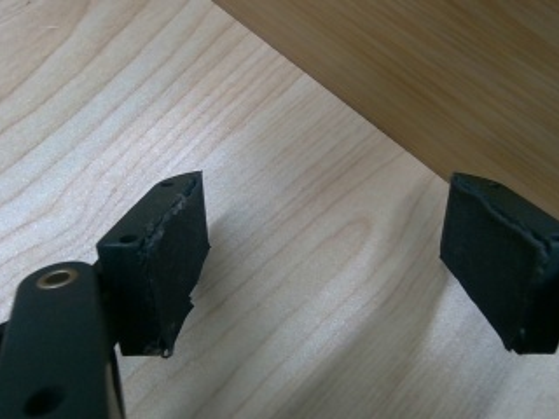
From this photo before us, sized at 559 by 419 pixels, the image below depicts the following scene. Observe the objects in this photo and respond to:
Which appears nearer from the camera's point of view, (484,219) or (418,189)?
(484,219)

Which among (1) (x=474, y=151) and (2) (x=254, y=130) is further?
(2) (x=254, y=130)

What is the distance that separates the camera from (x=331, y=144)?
11.7cm

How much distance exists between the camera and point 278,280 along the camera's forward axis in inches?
4.05

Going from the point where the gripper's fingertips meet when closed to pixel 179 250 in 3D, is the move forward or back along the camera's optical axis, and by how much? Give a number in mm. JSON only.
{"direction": "back", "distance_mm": 27}

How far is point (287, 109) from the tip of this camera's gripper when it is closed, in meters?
0.032

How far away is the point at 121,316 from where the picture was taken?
0.069 meters

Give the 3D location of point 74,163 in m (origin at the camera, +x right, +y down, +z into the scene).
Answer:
(-0.060, -0.014, 0.114)

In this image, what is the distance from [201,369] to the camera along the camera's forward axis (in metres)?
0.095

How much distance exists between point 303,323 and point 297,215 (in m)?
0.030

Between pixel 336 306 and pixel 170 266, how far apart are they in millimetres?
47

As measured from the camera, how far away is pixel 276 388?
0.307ft

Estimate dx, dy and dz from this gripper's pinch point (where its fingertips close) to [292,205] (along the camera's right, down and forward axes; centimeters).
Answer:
(-0.7, 0.3, 0.3)

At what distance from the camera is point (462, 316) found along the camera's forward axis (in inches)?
3.92

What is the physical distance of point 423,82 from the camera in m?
0.093

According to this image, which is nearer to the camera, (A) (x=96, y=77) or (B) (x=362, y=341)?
(B) (x=362, y=341)

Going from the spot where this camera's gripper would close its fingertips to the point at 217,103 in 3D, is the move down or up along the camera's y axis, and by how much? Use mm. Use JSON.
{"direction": "up", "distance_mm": 29}

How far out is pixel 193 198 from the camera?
89mm

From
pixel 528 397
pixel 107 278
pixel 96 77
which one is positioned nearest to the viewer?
pixel 107 278

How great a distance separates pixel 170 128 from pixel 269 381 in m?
0.078

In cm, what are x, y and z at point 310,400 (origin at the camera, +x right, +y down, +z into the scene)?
(0.8, 4.7, 9.3)

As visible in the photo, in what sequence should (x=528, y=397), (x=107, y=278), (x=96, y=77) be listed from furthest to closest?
(x=96, y=77)
(x=528, y=397)
(x=107, y=278)

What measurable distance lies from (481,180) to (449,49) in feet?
0.103

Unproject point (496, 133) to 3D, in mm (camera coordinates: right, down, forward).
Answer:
(52, -18, 87)

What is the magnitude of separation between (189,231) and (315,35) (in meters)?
0.068

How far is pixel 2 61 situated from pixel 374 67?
11.7 centimetres

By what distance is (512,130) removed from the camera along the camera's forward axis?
0.083 meters
